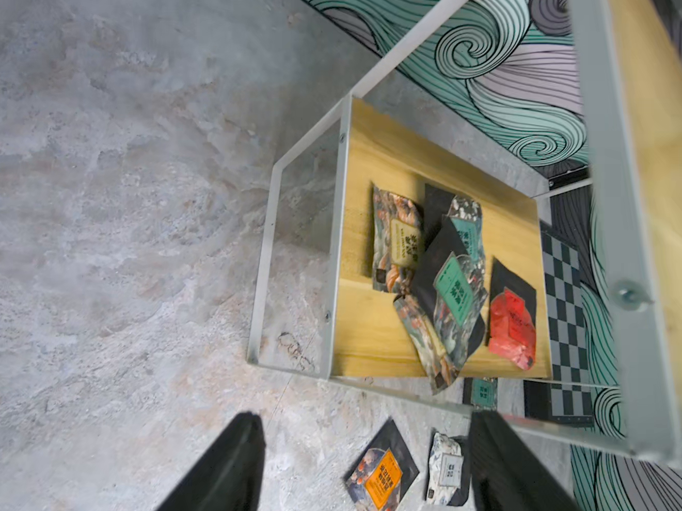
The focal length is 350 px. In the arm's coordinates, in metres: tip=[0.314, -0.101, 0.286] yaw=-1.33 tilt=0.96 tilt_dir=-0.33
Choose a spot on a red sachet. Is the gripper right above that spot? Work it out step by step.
Red sachet: at (512, 327)
Going straight down, the gripper lands at: (175, 372)
Error right in the picture ~ 0.259 m
Error up in the picture ~ 0.035 m
Picture right, in the arm's axes = (cos(yaw), sin(yaw)) = (cos(-1.33), sin(-1.33)) = (0.238, -0.971)
Picture up, in the arm's axes = (-sin(yaw), cos(yaw)) = (0.971, 0.238)
Move = error right * picture right + error up * picture up = 0.259 * (0.238, -0.971) + 0.035 * (0.971, 0.238) = (0.096, -0.243) m
New position = tip + move = (0.314, -0.101) + (0.096, -0.243) = (0.410, -0.344) m
Length of the move = sqrt(0.096**2 + (-0.243)**2) = 0.261 m
Lined up (within 0.02 m)? 0.261 >= 0.02, so no
